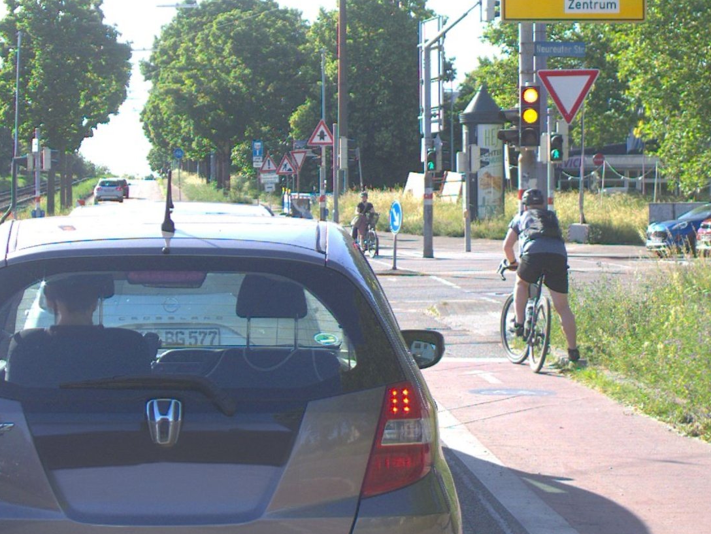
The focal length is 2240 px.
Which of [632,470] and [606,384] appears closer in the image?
[632,470]

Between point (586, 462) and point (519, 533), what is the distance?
123 inches

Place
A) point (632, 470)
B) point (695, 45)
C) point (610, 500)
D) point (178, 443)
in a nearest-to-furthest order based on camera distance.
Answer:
point (178, 443), point (610, 500), point (632, 470), point (695, 45)

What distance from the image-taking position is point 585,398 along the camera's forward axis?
18509 mm

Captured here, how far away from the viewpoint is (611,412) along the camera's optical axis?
1726cm

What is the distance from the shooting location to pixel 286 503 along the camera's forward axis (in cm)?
591

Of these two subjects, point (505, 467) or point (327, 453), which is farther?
point (505, 467)

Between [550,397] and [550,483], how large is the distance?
5.47 metres

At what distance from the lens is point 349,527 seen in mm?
5932

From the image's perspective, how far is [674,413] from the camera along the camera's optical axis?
1695 centimetres

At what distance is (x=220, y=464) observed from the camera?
19.5ft

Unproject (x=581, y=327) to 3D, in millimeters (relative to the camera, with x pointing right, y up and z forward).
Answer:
(2293, -611, 22846)

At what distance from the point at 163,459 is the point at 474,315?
25309 millimetres

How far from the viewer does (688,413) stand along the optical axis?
16.7m

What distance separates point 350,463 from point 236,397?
5.07 ft

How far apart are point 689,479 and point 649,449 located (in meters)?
1.60

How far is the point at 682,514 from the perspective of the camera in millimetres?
11720

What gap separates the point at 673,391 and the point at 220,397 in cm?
1080

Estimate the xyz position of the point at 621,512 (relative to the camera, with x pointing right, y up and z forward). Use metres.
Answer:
(1.38, -1.27, 11.72)

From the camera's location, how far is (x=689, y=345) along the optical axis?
53.5 feet

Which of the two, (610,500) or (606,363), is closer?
(610,500)

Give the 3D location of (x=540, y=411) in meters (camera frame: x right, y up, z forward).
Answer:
(1.44, -1.12, 17.52)

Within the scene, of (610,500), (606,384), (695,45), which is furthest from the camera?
(695,45)
